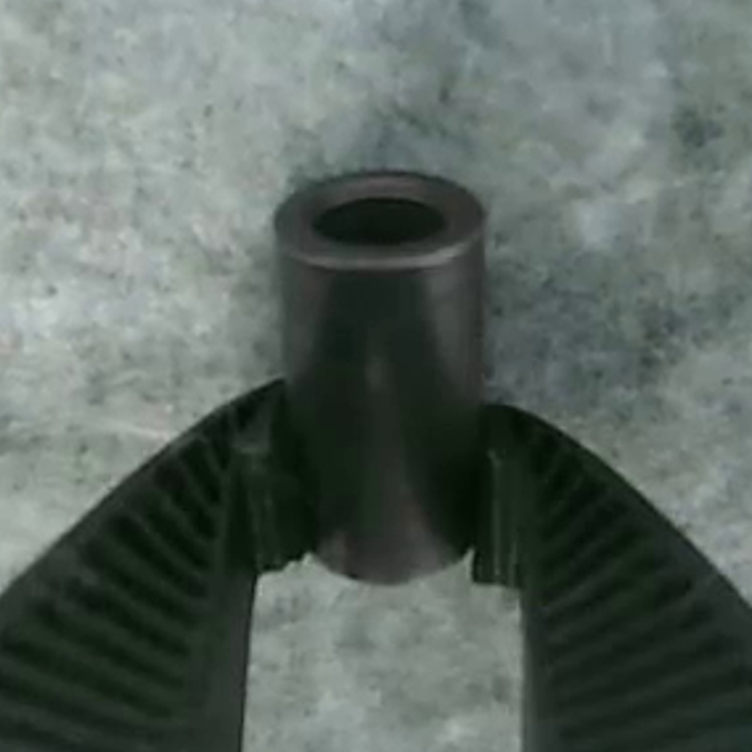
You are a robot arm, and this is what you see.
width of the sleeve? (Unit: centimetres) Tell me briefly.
Around 1.8cm, I'd say.

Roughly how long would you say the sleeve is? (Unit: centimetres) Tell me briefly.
Estimated 4.0cm.

